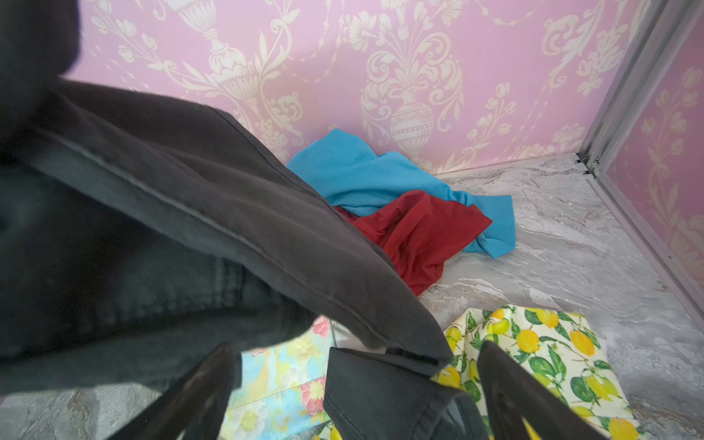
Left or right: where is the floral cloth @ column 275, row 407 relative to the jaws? left
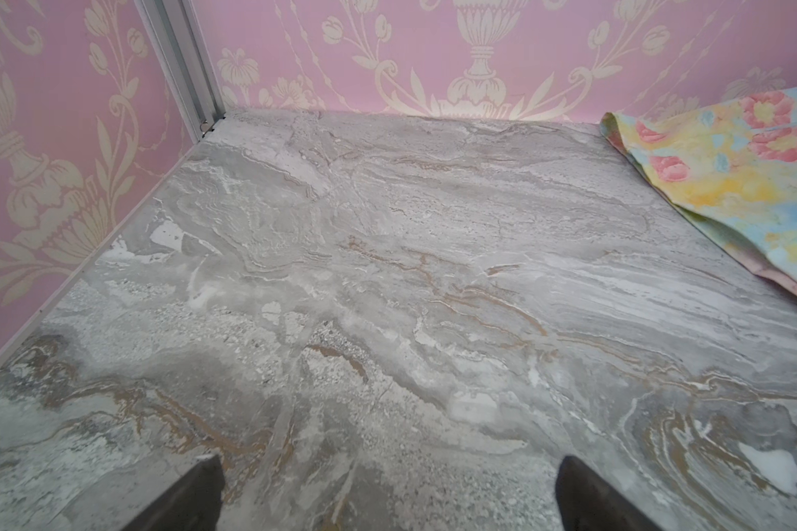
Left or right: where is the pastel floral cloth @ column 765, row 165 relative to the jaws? right
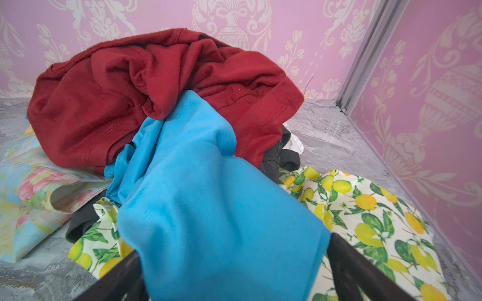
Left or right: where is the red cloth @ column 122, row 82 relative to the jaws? left
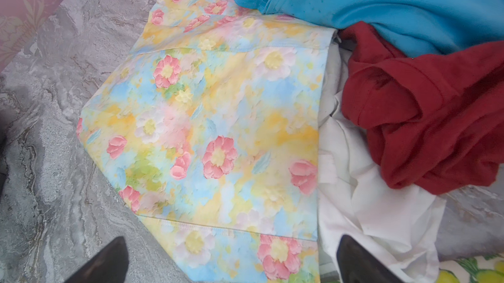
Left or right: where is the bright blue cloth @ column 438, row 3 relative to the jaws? right
